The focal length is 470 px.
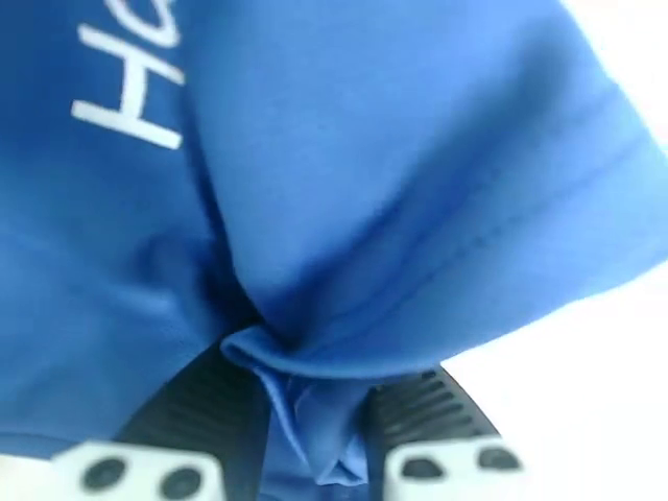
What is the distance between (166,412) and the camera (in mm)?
89

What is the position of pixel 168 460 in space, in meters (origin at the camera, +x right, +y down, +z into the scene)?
(-0.027, 0.033, 0.074)

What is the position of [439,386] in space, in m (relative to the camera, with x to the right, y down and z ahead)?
(0.020, 0.029, 0.100)

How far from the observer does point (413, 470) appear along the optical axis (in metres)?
0.08

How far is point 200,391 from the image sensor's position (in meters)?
0.10

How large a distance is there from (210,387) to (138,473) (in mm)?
28

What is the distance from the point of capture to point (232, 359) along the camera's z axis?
107mm

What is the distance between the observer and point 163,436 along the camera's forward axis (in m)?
0.08

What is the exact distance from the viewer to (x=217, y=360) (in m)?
0.11

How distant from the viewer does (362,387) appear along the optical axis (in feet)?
0.34

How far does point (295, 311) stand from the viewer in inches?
4.69

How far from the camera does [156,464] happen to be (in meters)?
0.07

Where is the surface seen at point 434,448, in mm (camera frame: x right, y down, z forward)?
(15, 33, 78)
